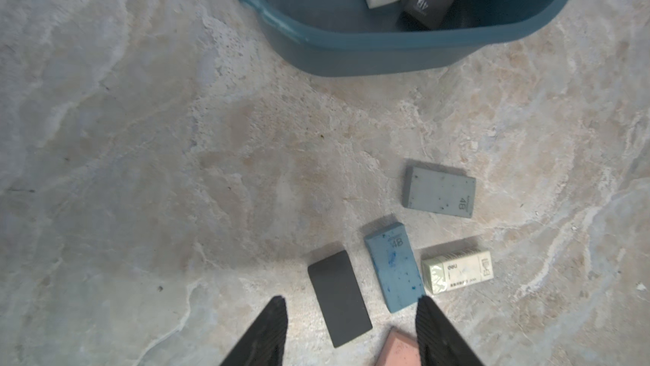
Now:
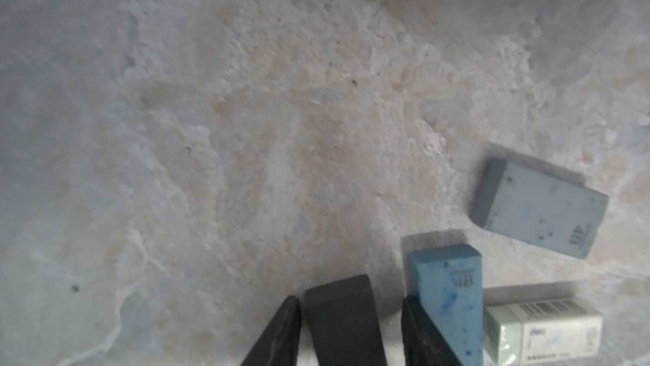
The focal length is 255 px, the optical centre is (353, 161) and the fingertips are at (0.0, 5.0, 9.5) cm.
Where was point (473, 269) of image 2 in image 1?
[400, 234]
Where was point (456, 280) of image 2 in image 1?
[392, 243]
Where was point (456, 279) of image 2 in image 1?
[392, 242]
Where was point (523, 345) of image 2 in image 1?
[445, 277]
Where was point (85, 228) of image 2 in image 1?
[167, 246]
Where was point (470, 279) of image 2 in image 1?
[400, 240]
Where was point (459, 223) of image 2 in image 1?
[396, 209]
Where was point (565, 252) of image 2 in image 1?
[461, 216]
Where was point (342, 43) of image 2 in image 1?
[312, 116]
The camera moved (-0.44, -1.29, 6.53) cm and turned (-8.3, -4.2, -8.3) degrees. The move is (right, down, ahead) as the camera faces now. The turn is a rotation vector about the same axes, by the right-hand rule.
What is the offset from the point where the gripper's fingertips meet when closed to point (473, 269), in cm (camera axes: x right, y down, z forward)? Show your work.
In image 1: (400, 234)
Lens distortion: small
With the camera's turn undone = (400, 234) rotated by (8.3, 4.2, 8.3) degrees = (409, 203)
Parallax in y = 203 - 269 = -66 px
Pixels from centre = 203 - 161 = 42 px
Depth = (focal length * move down - pixels from centre * move ahead) / parallax = (255 * (-1.29) - 42 * 6.53) / (-66) = (-328.95 - 274.26) / (-66) = -603.21 / (-66) = 9.1 cm
Right of the camera ≈ 4.3 cm
Down from the camera ≈ 3.6 cm
From the fingertips = (right, down, depth) - fingertips = (4.3, 3.6, 9.1) - (0.0, 5.0, 9.5) = (4.3, -1.4, -0.4) cm
Would the fingertips close on that exact spot? maybe
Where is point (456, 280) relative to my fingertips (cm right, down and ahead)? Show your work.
In image 1: (392, 243)
Lens distortion: small
With the camera's turn undone = (392, 243) rotated by (8.3, 4.2, 8.3) degrees = (400, 211)
Parallax in y = 211 - 280 = -69 px
Pixels from centre = 211 - 161 = 50 px
Depth = (focal length * move down - pixels from centre * move ahead) / parallax = (255 * (-1.29) - 50 * 6.53) / (-69) = (-328.95 - 326.5) / (-69) = -655.45 / (-69) = 9.5 cm
Right of the camera ≈ 3.8 cm
Down from the camera ≈ 4.1 cm
From the fingertips = (right, down, depth) - fingertips = (3.8, 4.1, 9.5) - (0.0, 5.0, 9.5) = (3.8, -0.9, 0.0) cm
Would the fingertips close on that exact spot? maybe
